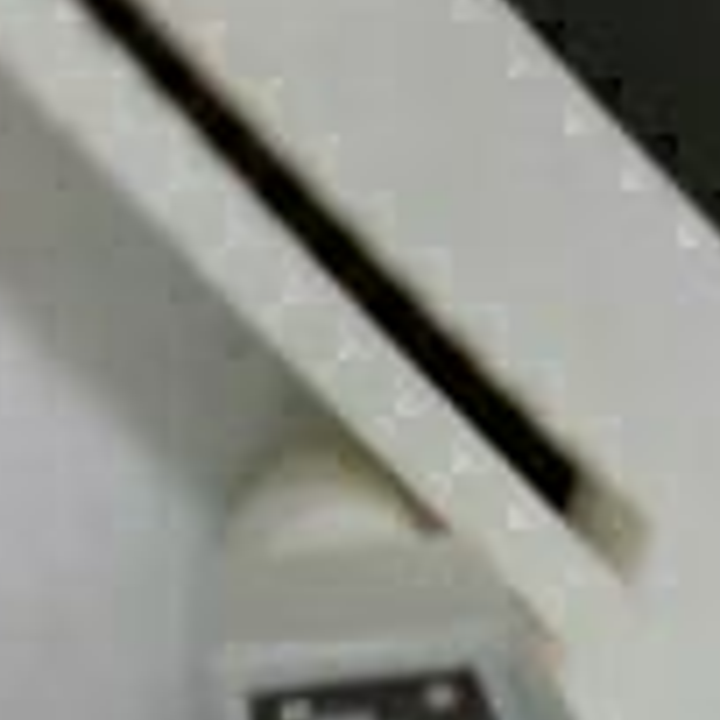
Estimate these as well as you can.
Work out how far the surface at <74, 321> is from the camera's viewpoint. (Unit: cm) 14.4 centimeters
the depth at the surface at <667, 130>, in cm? 15.7 centimeters
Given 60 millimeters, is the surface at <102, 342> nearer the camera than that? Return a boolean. false
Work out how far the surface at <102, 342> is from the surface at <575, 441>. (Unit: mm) 61 millimeters
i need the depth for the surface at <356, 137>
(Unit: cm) 12.3 centimeters
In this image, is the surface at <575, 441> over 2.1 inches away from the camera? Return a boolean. true
